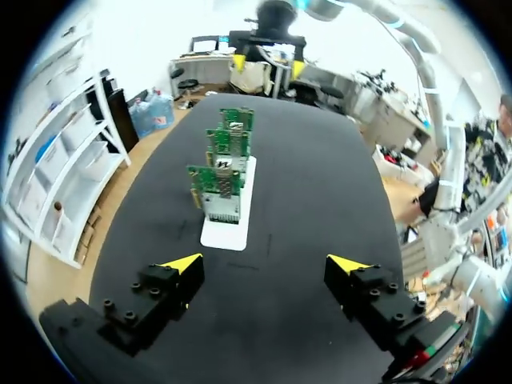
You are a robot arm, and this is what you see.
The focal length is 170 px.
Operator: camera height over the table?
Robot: roughly 28.5 centimeters
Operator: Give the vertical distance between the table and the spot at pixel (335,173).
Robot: roughly 0.0 centimeters
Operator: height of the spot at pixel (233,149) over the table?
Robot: roughly 12.0 centimeters
